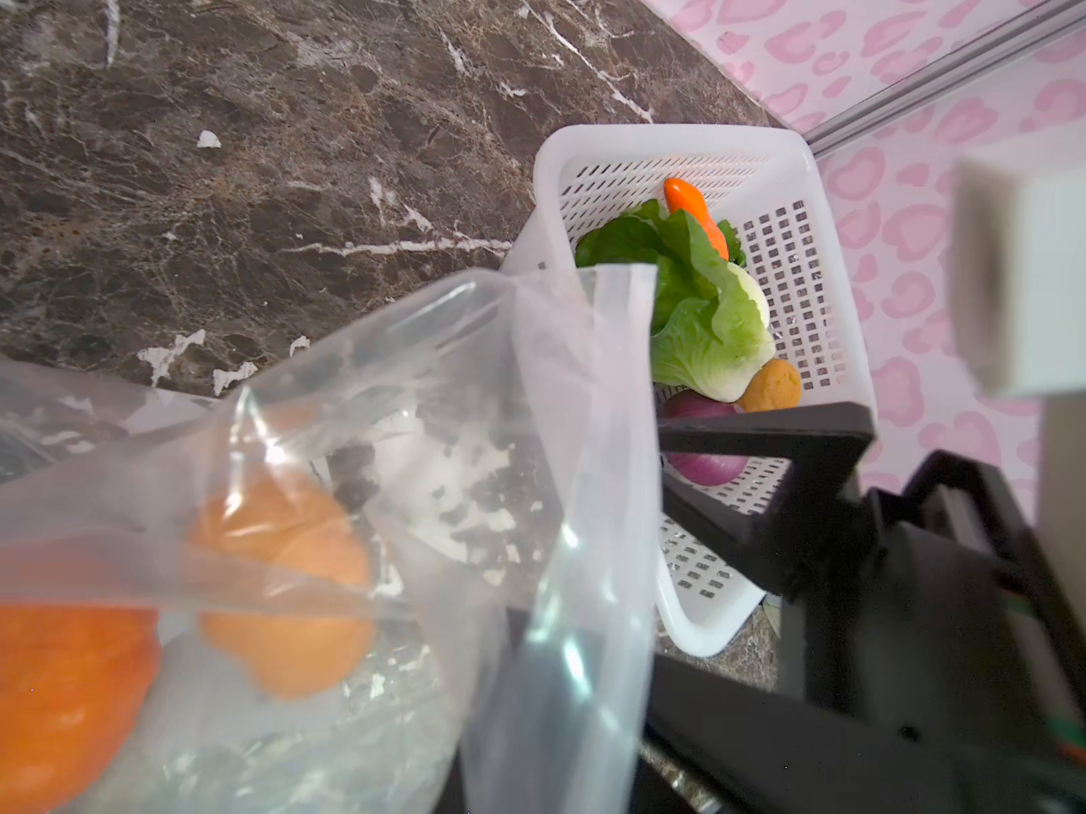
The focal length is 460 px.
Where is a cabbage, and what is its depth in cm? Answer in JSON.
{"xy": [712, 345], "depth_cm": 31.1}
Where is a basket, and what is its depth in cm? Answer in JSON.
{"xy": [602, 167], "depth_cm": 25.9}
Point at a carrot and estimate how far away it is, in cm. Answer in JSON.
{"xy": [675, 187], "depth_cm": 32.3}
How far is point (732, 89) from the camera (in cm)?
57.5
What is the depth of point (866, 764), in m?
0.065
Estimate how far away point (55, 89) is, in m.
0.199
